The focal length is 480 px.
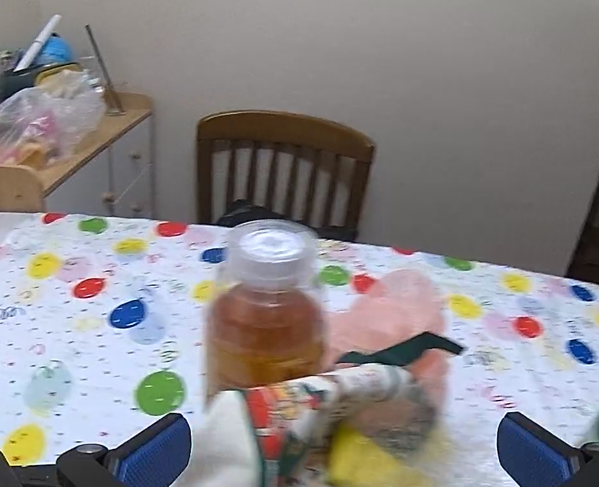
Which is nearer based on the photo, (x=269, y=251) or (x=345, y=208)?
(x=269, y=251)

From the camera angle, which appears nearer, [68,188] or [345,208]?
[68,188]

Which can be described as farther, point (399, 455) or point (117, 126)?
point (117, 126)

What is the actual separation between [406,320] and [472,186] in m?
1.064

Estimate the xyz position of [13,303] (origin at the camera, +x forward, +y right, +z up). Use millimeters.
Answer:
(462, -315, -56)

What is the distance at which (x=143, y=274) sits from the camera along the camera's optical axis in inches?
21.10

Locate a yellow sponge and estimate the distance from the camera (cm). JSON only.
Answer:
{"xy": [369, 466], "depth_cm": 27.7}

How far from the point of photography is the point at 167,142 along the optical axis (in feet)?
4.116

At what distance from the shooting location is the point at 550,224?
1.344 metres

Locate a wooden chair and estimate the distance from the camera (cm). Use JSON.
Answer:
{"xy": [285, 169], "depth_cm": 127.6}

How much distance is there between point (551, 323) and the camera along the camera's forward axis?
20.76 inches

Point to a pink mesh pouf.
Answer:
(394, 311)

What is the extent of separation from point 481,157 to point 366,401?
1.142m

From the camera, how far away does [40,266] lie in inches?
20.84

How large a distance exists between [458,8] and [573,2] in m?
0.339

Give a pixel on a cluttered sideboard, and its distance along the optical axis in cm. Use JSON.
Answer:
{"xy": [26, 129], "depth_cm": 71.9}

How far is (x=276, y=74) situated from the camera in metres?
1.177

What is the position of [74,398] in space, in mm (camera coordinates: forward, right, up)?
(359, -192, -123)

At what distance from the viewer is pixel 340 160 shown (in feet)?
3.991

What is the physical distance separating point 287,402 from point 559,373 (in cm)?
36.9

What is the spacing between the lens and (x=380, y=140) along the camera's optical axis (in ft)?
4.101

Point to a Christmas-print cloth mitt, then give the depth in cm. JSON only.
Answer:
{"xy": [298, 420], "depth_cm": 20.7}
